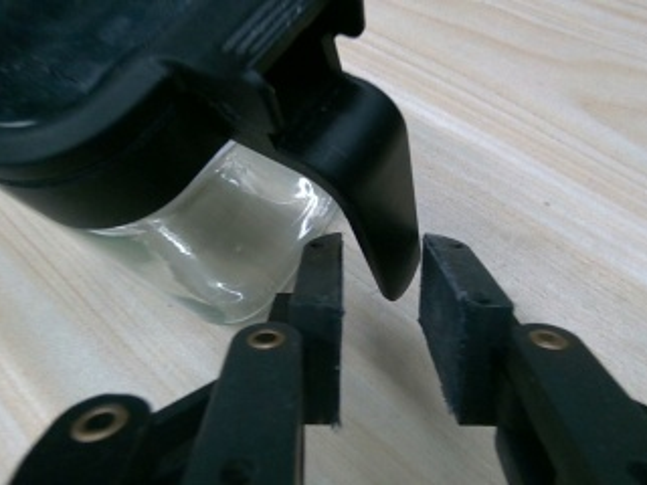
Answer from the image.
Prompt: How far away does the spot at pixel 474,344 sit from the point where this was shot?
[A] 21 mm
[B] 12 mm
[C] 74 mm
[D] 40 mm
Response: [C]

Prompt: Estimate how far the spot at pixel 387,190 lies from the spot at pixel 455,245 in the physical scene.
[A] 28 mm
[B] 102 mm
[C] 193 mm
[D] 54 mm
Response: [A]

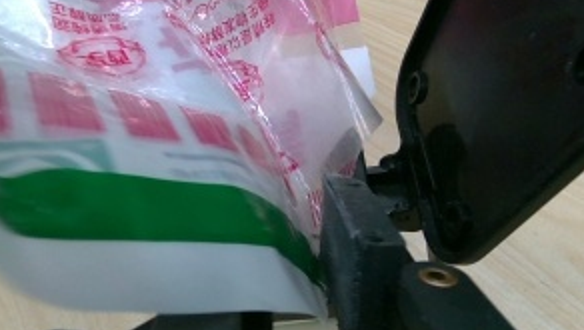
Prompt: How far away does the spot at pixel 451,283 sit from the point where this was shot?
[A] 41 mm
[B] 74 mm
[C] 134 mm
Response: [B]

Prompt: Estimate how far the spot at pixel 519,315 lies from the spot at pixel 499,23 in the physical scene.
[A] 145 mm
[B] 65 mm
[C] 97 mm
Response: [A]

